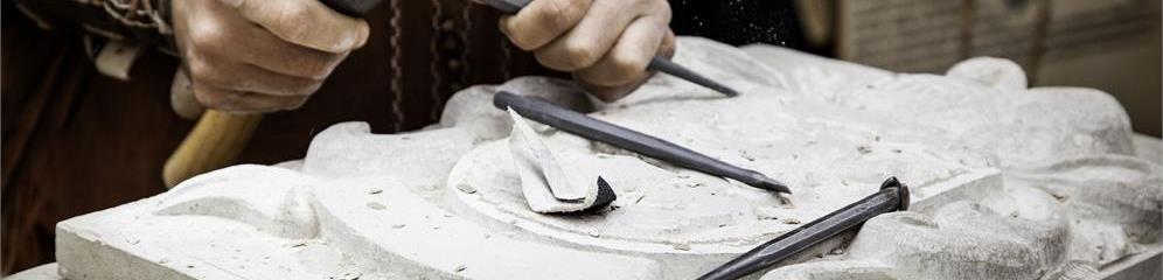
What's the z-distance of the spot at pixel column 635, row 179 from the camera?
1.4 meters.
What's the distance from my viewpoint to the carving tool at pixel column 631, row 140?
1.5 meters.
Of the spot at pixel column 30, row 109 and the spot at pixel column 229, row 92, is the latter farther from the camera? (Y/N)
N.
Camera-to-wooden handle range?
1.7 meters.
